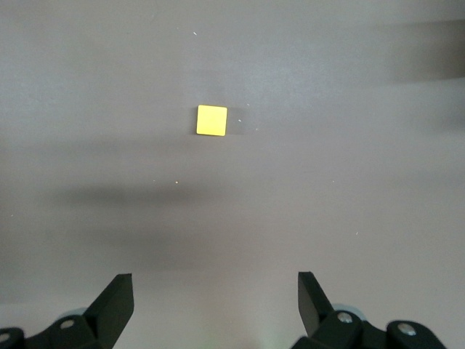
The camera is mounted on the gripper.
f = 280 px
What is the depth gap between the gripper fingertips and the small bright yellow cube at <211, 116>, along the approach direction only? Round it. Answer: approximately 13 in
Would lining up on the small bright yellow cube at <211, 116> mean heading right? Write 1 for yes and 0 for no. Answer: 0
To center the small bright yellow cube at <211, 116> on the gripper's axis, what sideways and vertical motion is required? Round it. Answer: left 1 in; up 5 in
